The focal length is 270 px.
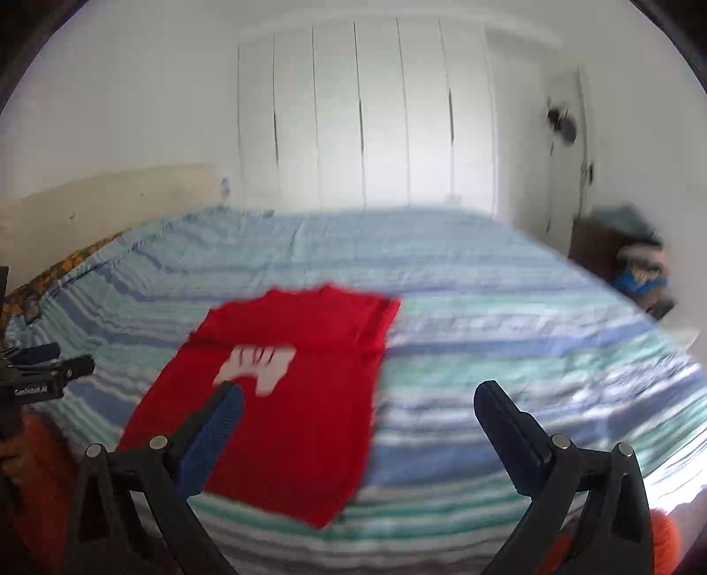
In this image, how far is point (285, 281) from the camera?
68.1cm

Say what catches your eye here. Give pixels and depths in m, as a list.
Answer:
- sweater (283, 398): 0.316 m

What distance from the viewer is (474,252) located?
782 millimetres

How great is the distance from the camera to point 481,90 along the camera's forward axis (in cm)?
158.2

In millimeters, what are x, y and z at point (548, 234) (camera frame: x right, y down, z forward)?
(2048, -766, 2316)

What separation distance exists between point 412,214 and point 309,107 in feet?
4.81

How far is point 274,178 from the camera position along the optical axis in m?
2.19

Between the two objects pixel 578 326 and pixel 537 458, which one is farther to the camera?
pixel 578 326

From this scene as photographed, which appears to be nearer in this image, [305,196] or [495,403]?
[495,403]

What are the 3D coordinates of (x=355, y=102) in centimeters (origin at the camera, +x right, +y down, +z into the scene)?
(-1.2, -167.3, 179.9)

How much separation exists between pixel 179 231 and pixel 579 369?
144.7 centimetres

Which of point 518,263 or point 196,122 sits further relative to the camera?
point 196,122

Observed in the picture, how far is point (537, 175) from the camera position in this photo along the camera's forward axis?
77.05 inches

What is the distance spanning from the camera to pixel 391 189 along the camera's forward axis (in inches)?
84.31

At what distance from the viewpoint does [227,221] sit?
1.38 meters

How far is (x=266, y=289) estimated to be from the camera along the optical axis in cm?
64.3

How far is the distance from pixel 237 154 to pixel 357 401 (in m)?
2.57

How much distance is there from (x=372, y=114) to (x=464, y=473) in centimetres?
236.5
